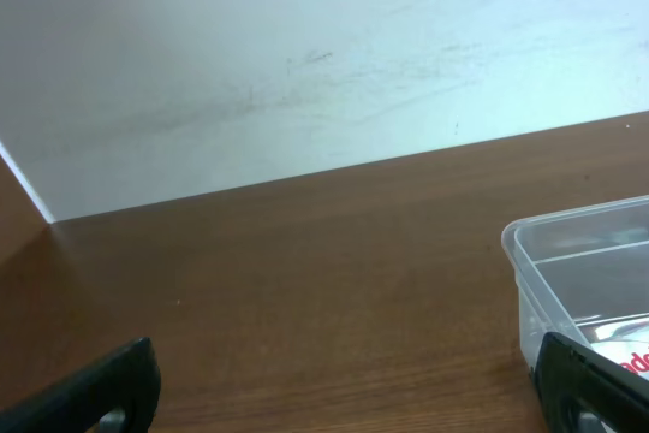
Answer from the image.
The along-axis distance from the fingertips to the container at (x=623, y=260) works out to 0.17 metres.
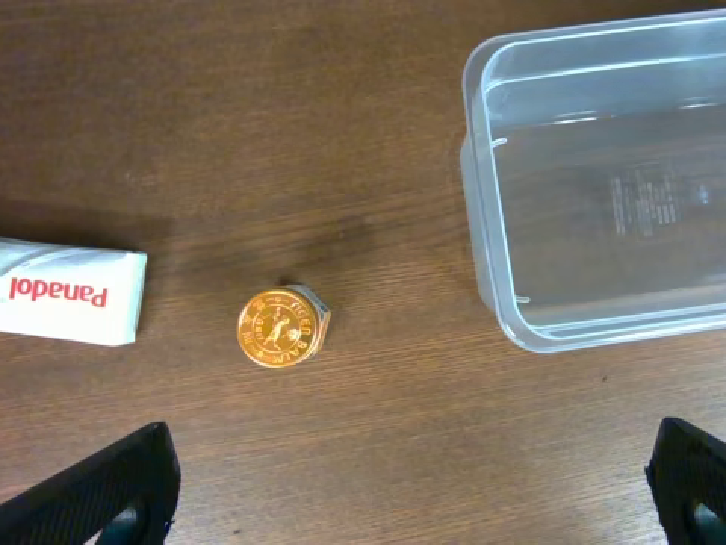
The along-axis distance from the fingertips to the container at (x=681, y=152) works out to 0.24 metres.
